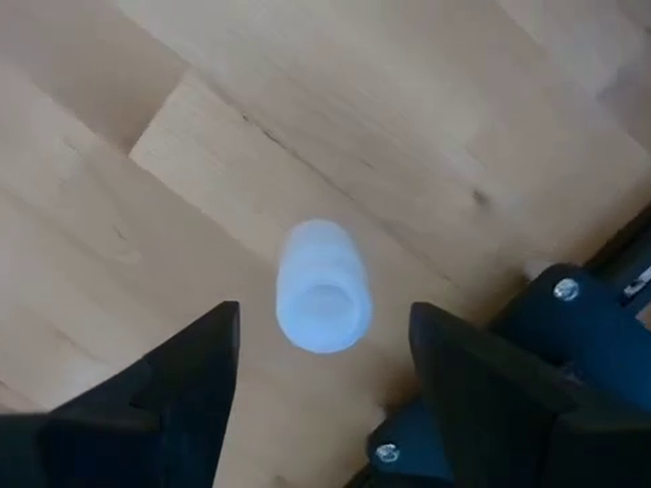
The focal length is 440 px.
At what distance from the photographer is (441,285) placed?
0.207 m

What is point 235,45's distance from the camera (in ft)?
0.573

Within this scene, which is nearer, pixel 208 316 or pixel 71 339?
pixel 208 316

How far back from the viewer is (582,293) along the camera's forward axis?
0.598 ft

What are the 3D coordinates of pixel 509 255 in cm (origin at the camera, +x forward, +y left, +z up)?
(20.3, -8.1, -0.5)

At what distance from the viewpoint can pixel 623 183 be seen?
194 millimetres

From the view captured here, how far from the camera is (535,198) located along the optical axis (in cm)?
19.5

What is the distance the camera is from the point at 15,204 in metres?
0.192

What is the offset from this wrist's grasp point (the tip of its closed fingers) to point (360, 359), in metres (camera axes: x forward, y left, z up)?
(0.108, -0.015, -0.038)

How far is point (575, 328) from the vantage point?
187 mm

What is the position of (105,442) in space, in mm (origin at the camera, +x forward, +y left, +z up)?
(40, 21, -19)

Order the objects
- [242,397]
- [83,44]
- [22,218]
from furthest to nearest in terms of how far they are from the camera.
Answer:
[242,397] → [22,218] → [83,44]

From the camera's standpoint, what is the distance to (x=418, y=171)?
0.191m

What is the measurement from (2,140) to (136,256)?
3.04 inches

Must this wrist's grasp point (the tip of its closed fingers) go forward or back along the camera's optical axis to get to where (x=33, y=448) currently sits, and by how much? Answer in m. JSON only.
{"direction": "back", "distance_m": 0.076}

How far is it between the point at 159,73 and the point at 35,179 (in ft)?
0.247

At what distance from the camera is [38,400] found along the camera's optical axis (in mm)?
224

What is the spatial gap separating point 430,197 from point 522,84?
5.6 centimetres

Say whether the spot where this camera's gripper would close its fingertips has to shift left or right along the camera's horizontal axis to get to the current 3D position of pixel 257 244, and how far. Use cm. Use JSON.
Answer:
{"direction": "left", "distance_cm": 3.3}

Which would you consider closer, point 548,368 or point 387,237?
point 548,368

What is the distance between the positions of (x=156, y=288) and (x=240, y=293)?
0.040 metres

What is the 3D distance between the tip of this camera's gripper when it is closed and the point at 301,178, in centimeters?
9.5

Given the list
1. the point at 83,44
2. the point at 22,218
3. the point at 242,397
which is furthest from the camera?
the point at 242,397

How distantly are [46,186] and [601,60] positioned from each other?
23.7 centimetres

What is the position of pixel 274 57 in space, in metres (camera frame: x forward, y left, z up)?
(0.176, 0.021, 0.075)

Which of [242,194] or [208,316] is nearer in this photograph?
[208,316]

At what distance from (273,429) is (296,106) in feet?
0.529
